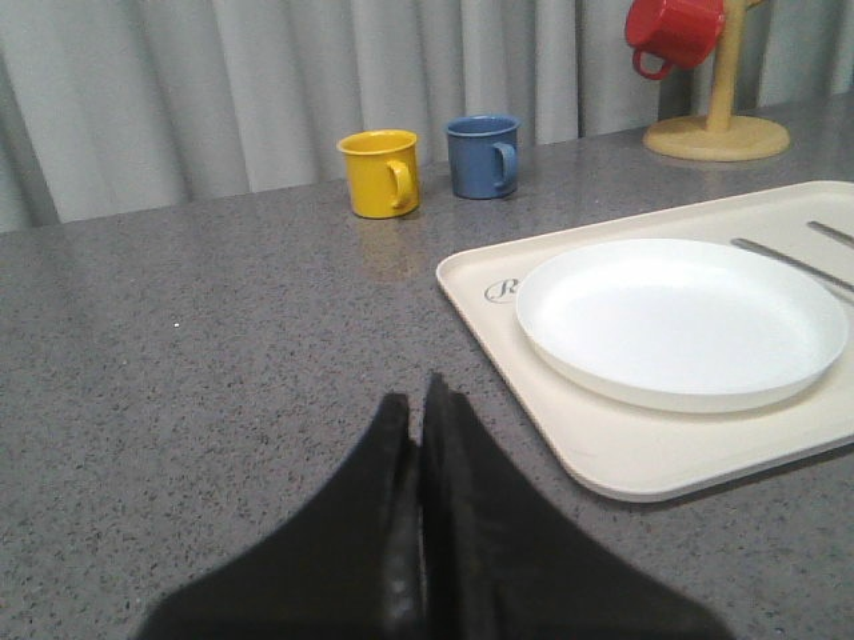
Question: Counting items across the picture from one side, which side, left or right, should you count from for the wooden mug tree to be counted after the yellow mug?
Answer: Left.

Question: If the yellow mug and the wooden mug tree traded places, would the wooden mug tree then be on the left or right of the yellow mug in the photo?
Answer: Left.

